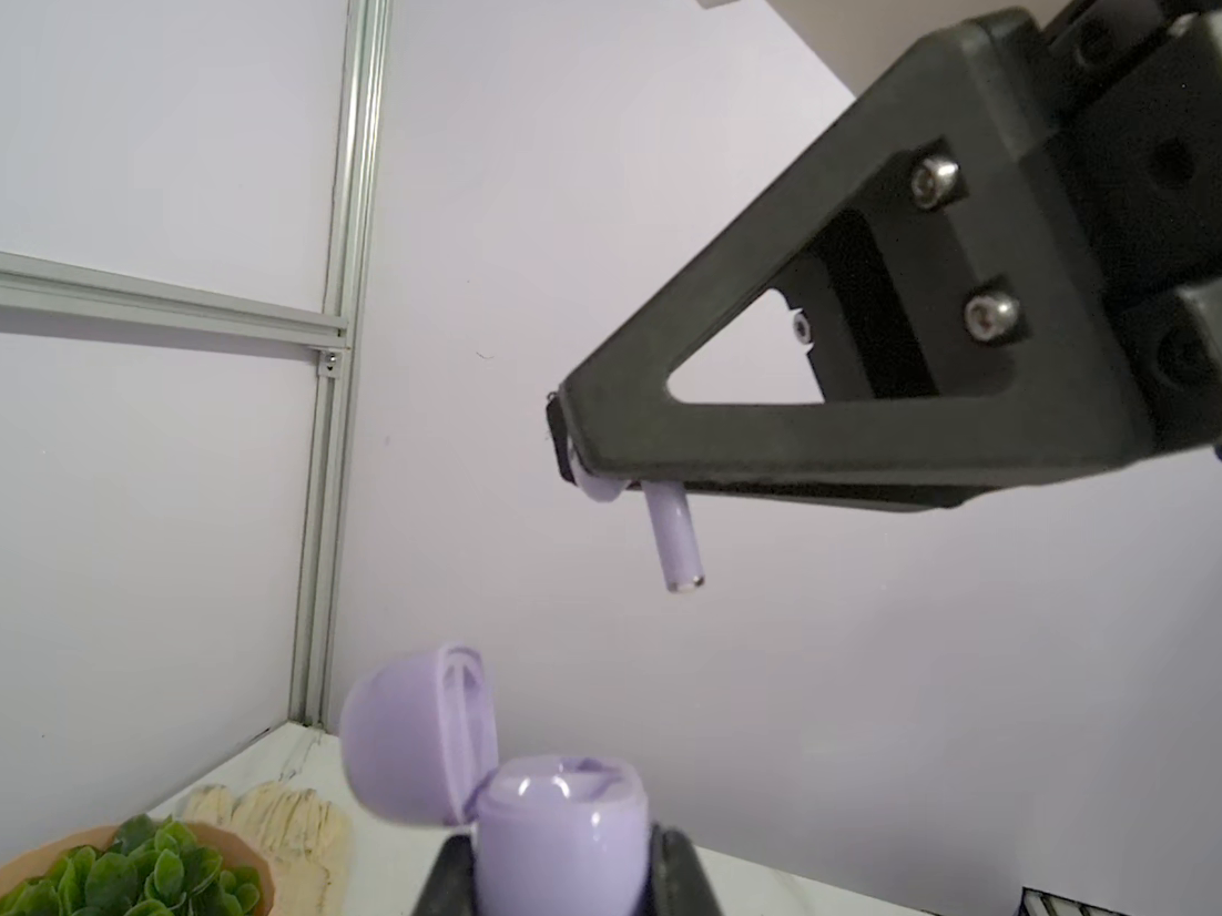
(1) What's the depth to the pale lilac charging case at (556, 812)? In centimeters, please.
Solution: Depth: 8.2cm.
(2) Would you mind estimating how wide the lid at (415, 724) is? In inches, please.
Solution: Just about 0.7in.
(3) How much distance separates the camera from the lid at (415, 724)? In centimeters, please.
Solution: It's 8.9cm away.
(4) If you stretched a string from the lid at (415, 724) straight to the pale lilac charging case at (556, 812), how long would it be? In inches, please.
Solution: Roughly 0.8in in a straight line.
